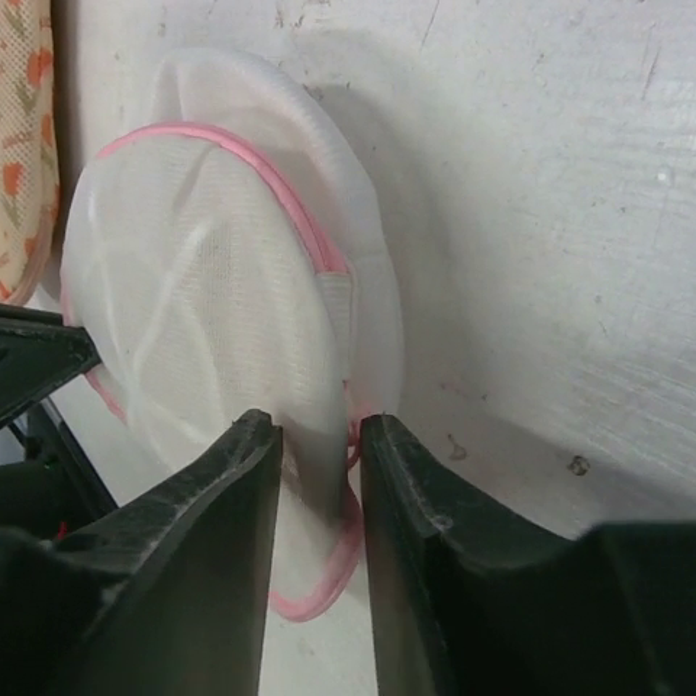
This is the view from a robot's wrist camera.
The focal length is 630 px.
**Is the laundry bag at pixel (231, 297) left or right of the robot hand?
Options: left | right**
left

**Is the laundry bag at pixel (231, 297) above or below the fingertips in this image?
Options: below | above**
above

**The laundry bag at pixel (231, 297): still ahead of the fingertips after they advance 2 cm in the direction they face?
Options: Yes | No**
Yes

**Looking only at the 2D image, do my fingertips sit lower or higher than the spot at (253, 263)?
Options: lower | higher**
lower

